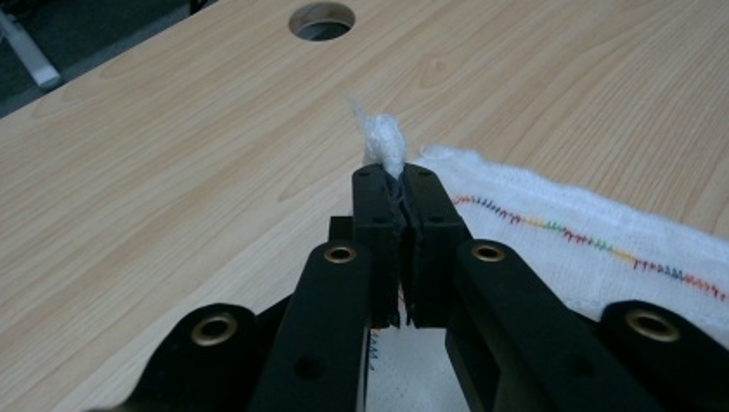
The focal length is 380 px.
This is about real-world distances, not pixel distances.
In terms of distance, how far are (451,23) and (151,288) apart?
0.836 feet

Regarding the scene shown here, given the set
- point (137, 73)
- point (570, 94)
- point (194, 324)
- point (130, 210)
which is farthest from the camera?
point (137, 73)

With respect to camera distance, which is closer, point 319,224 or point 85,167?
point 319,224

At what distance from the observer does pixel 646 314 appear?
62 mm

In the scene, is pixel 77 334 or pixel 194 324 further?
pixel 77 334

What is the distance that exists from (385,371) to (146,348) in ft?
0.34

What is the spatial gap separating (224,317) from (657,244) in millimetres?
197

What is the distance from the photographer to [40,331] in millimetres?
168

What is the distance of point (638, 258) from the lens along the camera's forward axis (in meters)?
0.17

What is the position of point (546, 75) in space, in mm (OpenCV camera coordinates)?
(117, -84, 240)

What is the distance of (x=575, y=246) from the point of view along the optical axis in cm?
17.8

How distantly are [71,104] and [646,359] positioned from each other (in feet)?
1.03

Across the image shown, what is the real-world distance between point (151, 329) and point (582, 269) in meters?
0.20

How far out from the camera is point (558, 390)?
1.85 inches

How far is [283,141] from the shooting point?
0.722 feet

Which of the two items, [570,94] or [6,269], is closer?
[6,269]

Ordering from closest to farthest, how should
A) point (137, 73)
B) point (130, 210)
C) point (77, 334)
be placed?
point (77, 334), point (130, 210), point (137, 73)

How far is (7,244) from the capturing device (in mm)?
192

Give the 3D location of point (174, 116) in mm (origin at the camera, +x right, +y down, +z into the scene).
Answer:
(-119, -56, 235)

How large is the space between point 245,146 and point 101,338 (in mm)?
118

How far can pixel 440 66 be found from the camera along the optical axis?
248 mm

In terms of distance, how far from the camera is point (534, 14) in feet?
0.90

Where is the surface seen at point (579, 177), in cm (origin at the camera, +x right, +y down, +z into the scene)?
(11.4, -1.5, 19.8)
